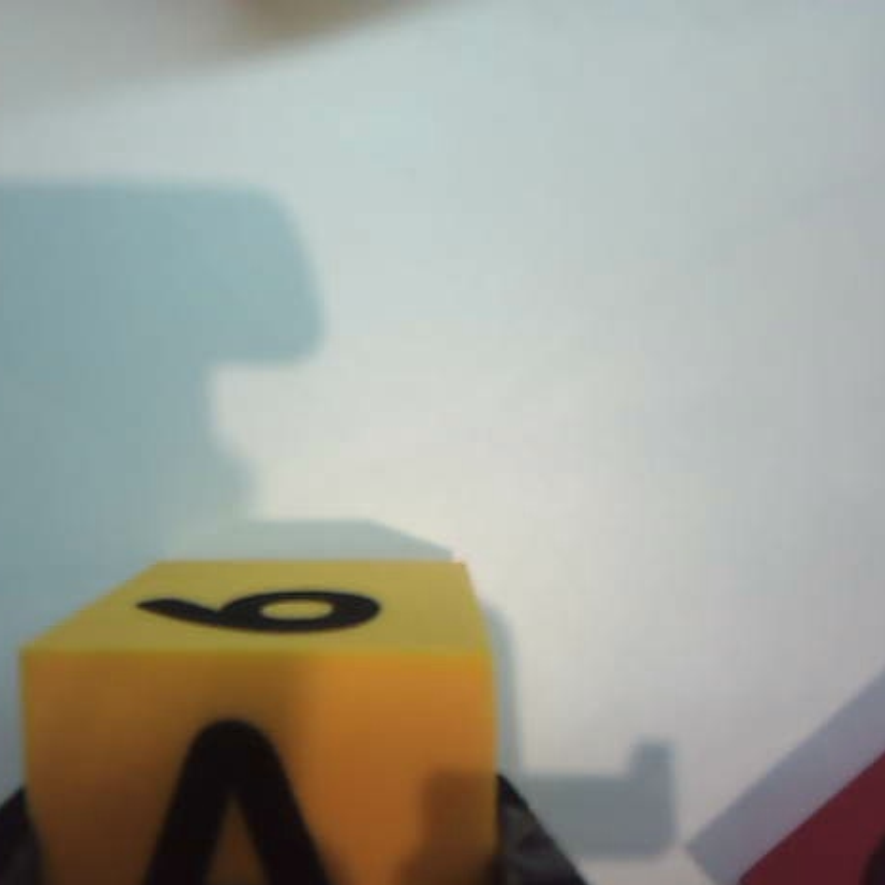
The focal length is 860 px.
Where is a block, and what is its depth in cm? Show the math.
Position in the image: (266, 735)
Edges: (25, 738), (494, 738)
Span in the image = 494 - 25 = 469 px
Real span ≈ 4.7 cm
Distance = focal length × real span / span in the image = 860 × 4.7 / 469 = 8.6 cm
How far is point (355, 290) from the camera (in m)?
0.143
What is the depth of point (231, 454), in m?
0.144
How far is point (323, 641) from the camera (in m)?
0.091
